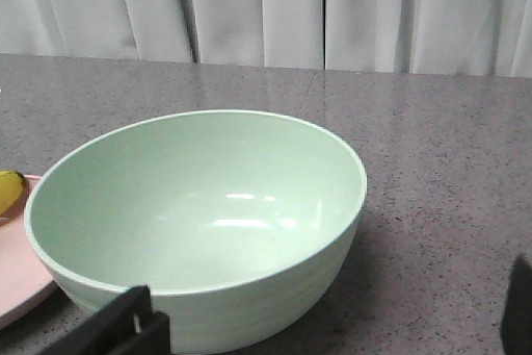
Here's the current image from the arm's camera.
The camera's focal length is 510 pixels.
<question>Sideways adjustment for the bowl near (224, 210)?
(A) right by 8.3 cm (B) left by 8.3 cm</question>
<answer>B</answer>
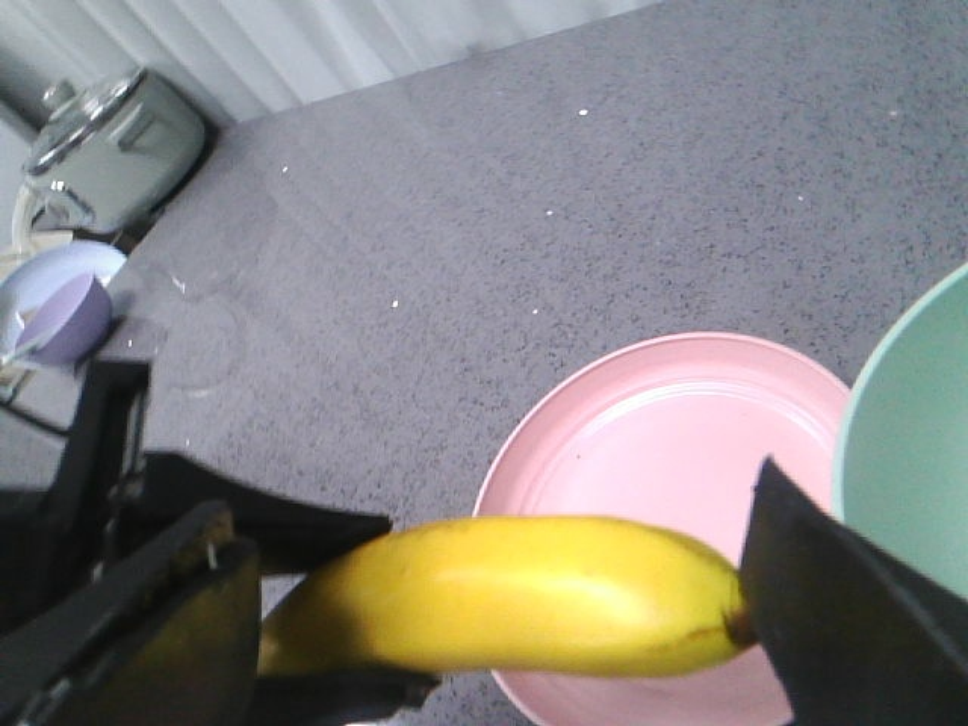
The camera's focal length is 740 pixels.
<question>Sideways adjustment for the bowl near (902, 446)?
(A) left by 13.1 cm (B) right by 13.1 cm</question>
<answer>B</answer>
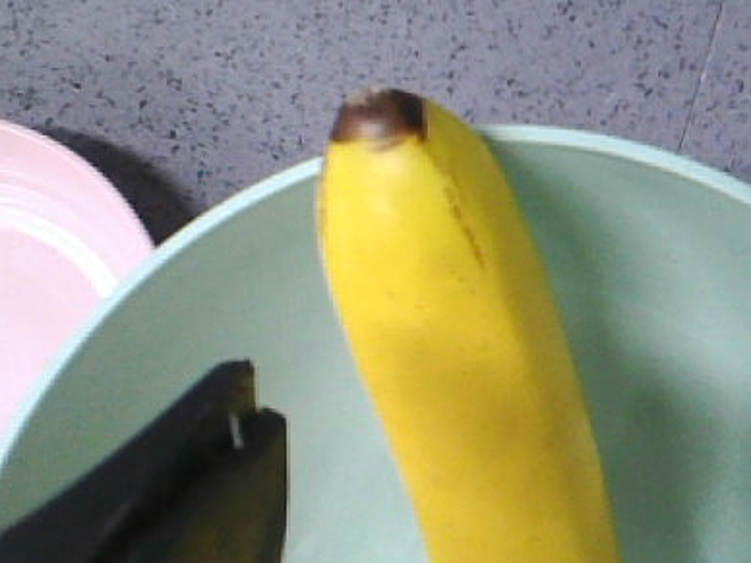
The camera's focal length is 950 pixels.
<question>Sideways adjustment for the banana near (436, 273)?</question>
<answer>Left by 1.4 cm.</answer>
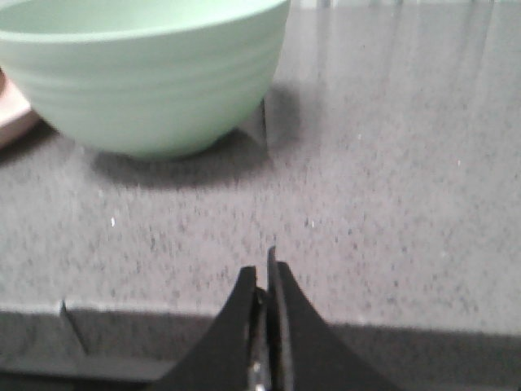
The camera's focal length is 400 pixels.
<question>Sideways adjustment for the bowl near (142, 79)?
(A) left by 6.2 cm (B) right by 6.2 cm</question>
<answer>A</answer>
